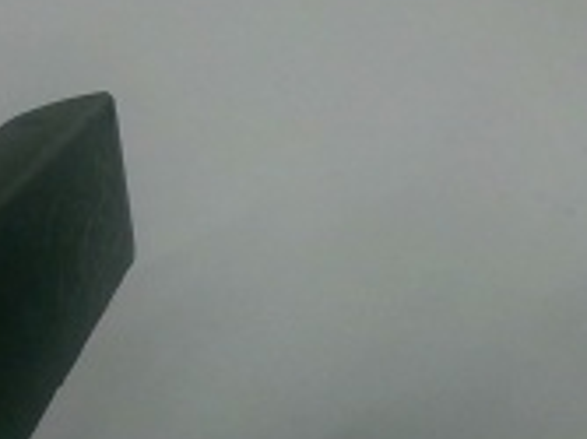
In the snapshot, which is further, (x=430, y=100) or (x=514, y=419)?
(x=430, y=100)

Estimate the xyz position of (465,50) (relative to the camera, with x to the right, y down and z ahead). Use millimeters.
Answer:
(45, -44, 191)

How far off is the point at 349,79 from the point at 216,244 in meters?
0.057

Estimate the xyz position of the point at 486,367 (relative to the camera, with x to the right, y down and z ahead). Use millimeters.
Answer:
(34, 26, 133)

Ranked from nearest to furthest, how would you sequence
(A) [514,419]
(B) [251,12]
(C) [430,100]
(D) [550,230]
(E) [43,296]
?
1. (E) [43,296]
2. (A) [514,419]
3. (D) [550,230]
4. (C) [430,100]
5. (B) [251,12]

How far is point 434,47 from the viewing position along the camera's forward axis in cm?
19.3

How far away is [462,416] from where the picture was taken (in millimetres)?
128

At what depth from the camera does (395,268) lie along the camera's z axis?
0.148m

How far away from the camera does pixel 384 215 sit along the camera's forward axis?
0.516 ft

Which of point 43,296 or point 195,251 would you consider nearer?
point 43,296

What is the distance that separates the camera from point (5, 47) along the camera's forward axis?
0.199 m

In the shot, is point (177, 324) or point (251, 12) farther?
point (251, 12)

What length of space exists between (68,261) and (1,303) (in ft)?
0.041

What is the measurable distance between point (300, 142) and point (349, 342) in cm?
5.3

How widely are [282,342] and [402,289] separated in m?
0.024

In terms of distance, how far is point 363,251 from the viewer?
0.497ft

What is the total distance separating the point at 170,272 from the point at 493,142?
0.249 feet

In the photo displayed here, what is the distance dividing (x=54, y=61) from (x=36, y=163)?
123 mm

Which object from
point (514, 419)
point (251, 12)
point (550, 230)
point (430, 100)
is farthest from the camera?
point (251, 12)

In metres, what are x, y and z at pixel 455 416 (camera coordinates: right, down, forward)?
(0.027, 0.033, 0.128)

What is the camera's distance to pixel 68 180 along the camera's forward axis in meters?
0.086

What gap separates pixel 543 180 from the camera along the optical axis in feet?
0.527

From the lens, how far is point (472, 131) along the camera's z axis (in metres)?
0.172
